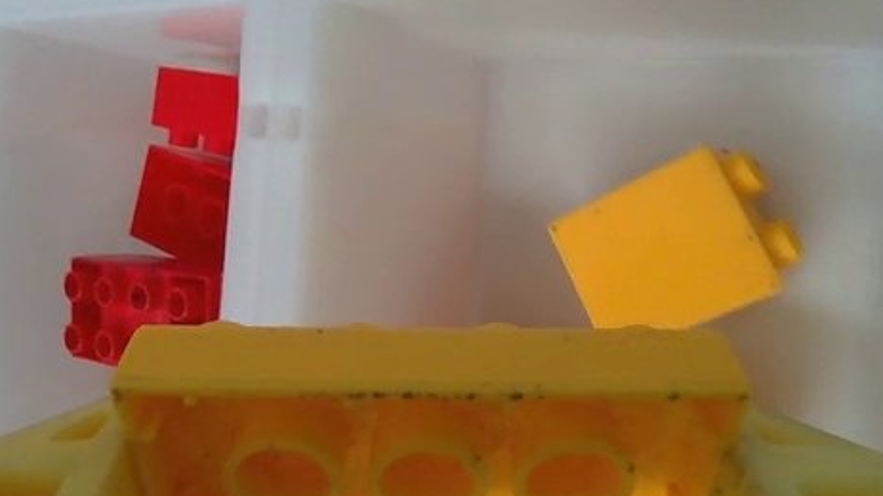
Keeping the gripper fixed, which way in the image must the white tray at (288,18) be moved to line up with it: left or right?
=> Right
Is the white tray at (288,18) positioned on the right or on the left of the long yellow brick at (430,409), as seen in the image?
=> Left
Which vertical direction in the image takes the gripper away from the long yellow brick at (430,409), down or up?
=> Down
